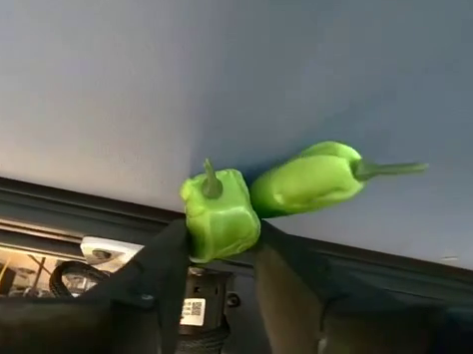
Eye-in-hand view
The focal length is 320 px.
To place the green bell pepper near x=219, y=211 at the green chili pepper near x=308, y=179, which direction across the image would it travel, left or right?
right

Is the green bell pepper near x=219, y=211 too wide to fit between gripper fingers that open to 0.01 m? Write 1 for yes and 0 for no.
1

